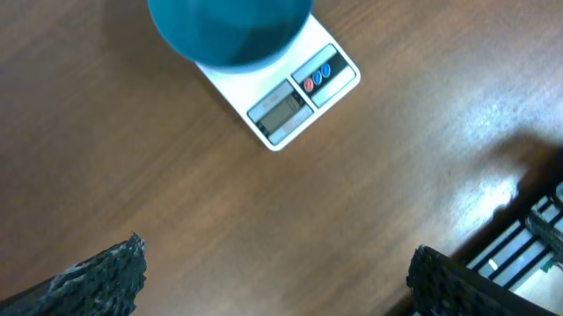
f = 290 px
[request] Euclidean distance, fingertips → the scale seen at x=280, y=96? (in cm)
[reply] approx 28.6 centimetres
